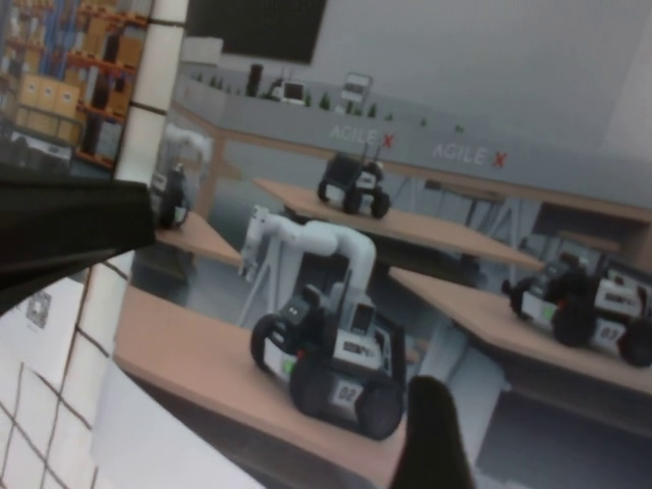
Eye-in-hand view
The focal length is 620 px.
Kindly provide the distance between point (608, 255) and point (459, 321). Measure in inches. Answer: 1.7
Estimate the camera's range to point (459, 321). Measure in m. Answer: 0.171
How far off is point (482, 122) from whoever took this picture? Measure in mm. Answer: 170
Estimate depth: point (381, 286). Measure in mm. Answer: 188
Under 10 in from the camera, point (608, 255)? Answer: yes
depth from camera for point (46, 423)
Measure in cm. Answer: 35.6
